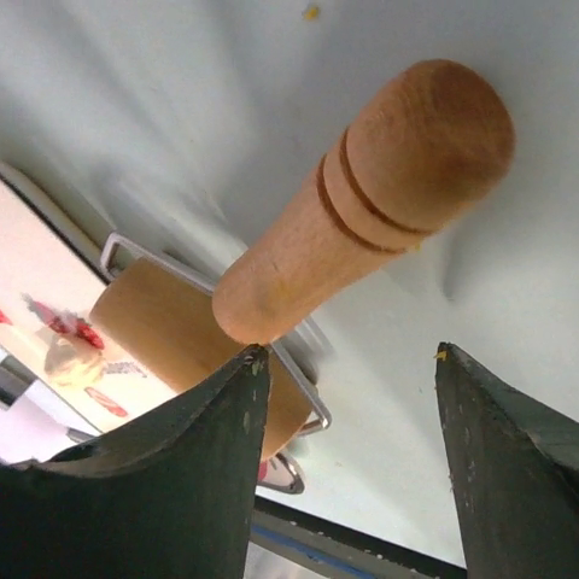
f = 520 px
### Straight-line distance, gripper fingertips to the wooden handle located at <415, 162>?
0.067m

